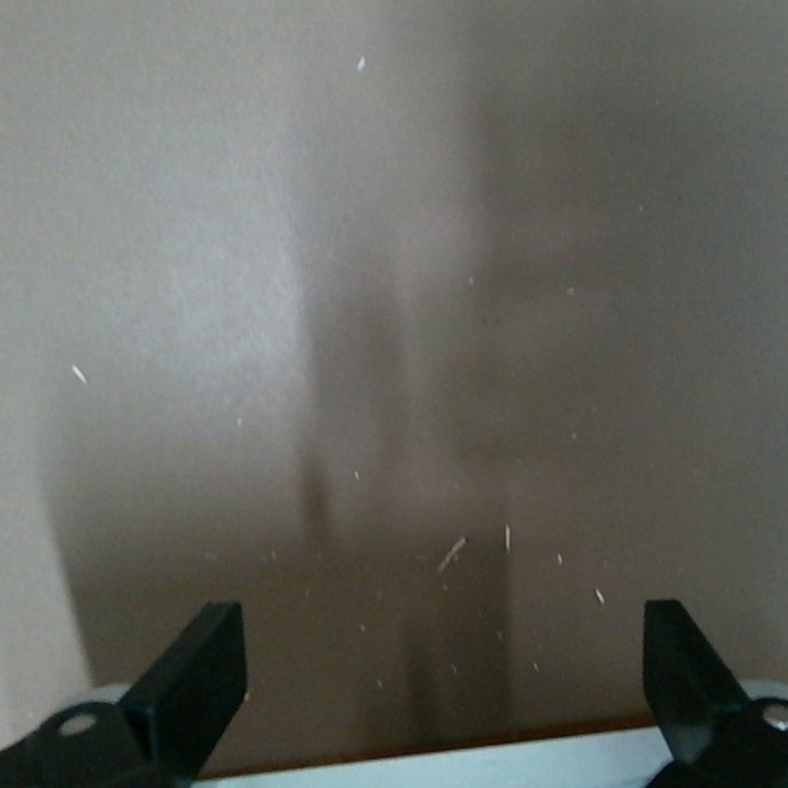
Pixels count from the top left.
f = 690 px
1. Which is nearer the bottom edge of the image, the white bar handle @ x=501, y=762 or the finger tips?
The white bar handle @ x=501, y=762 is nearer the bottom of the image than the finger tips.
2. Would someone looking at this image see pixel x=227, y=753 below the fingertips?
Yes.
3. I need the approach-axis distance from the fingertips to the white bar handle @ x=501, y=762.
4.2 inches from the fingertips.
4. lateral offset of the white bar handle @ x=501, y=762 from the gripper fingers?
0.6 inches to the right.
